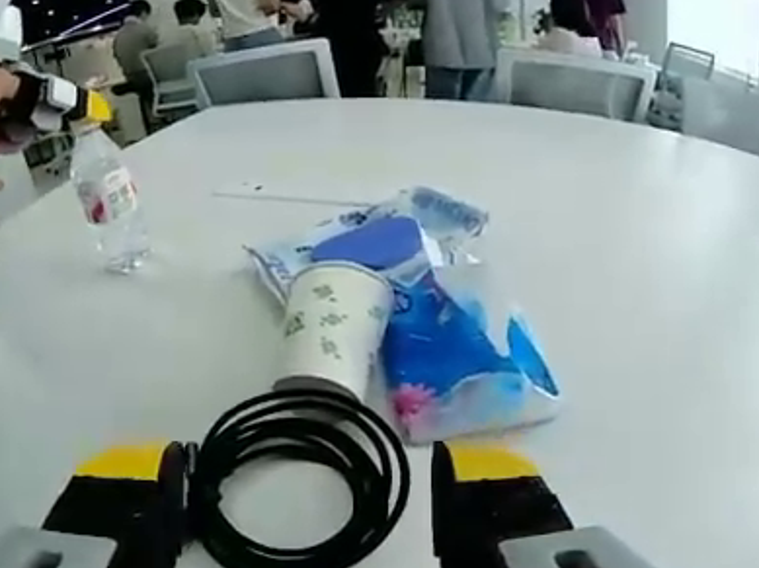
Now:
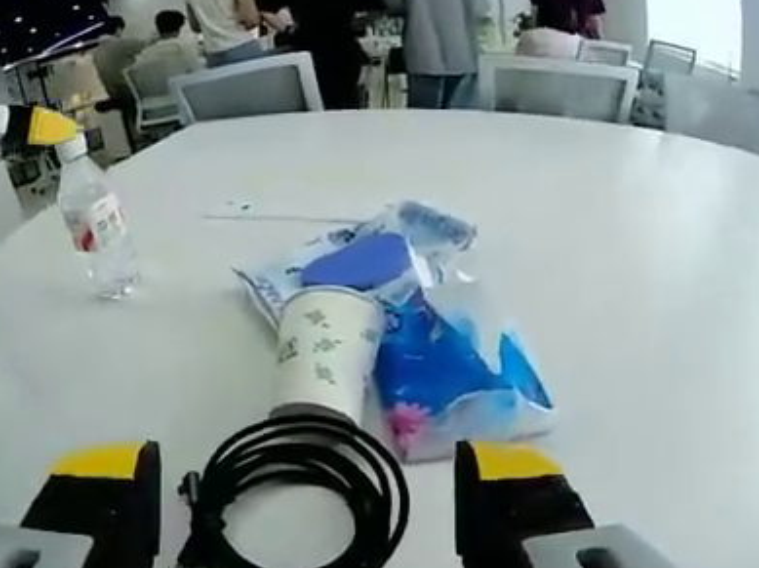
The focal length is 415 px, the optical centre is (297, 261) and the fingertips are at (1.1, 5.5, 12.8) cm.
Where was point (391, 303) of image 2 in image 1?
[400, 284]
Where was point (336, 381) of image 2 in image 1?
[342, 356]
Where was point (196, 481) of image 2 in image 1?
[194, 452]
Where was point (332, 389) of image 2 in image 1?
[337, 363]
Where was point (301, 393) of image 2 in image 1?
[306, 366]
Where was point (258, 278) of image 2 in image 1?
[268, 255]
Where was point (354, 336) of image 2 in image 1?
[361, 313]
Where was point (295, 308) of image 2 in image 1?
[303, 283]
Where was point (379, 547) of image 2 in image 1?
[378, 524]
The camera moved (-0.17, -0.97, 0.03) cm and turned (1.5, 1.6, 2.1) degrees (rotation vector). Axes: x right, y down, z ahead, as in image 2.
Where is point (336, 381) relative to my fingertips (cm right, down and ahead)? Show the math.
Same point in image 1: (342, 356)
Lens distortion: too large to triangulate
Estimated depth ≈ 22.1 cm
Right of the camera ≈ 2.2 cm
Down from the camera ≈ 6.6 cm
From the fingertips = (right, down, depth) - fingertips = (2.2, 6.6, 22.1) - (1.1, 5.5, 12.8) = (1.1, 1.1, 9.3) cm
Between the fingers? no
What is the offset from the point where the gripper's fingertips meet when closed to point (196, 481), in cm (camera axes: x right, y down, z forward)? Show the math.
Same point in image 1: (194, 452)
Lens distortion: too large to triangulate
Estimated depth ≈ 21.7 cm
Right of the camera ≈ -6.0 cm
Down from the camera ≈ 13.1 cm
From the fingertips = (right, down, depth) - fingertips = (-6.0, 13.1, 21.7) - (1.1, 5.5, 12.8) = (-7.1, 7.6, 8.9) cm
Between the fingers? no
